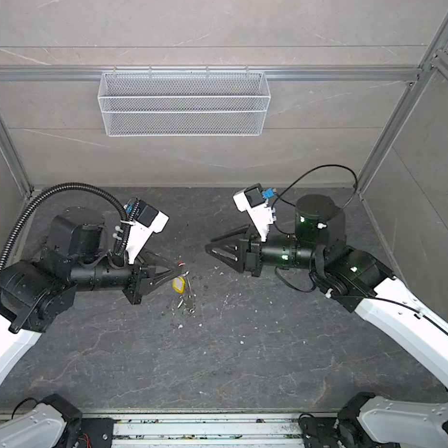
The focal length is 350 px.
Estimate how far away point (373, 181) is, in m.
1.219
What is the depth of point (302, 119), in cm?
106.7
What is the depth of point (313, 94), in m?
0.998
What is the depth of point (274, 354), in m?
0.867
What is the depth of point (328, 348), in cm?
87.8
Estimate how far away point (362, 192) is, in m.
1.270
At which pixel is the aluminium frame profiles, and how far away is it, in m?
(441, 62), 0.873 m
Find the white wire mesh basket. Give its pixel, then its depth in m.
(205, 108), 0.900 m
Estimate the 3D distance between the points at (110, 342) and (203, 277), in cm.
30.5
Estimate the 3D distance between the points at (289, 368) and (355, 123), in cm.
74.8
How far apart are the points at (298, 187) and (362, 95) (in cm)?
35.0
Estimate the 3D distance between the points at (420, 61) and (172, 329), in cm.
96.0
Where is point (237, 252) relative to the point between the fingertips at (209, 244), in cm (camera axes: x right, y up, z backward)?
4.5, -1.0, 4.9
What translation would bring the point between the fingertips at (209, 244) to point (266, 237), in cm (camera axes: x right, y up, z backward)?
9.3, 1.7, 5.5
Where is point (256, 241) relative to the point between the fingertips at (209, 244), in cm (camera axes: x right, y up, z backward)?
7.0, 1.1, 8.5
